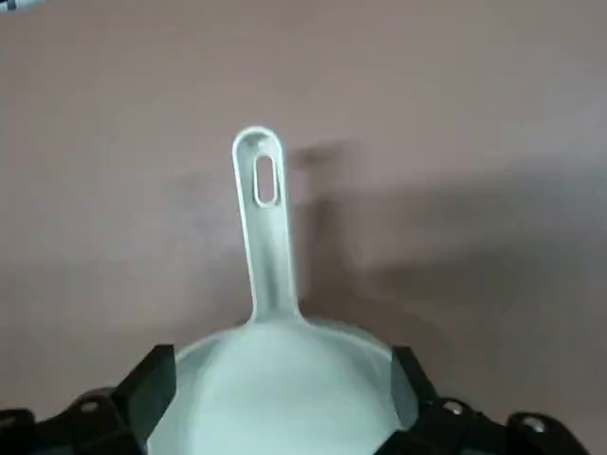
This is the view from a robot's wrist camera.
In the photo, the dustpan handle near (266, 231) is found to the left of the gripper.
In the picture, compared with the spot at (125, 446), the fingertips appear higher.
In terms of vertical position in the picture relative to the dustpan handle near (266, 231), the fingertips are further down.
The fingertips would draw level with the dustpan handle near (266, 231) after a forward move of 9.4 cm.
